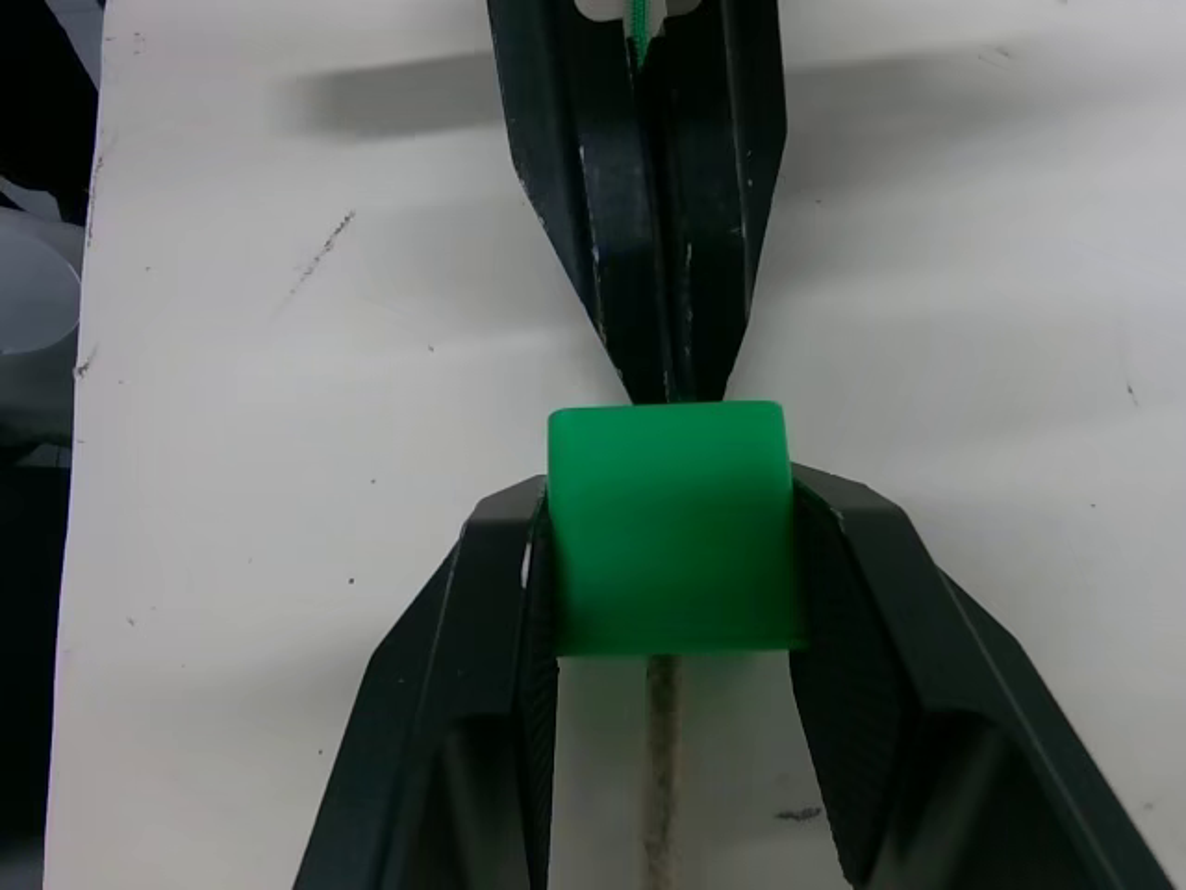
Input: depth of the dark green block
[A] 8 centimeters
[B] 4 centimeters
Output: A
Input: Estimate the dark green block's real width, not how big it looks in the image. Round it.
Output: 3 centimeters
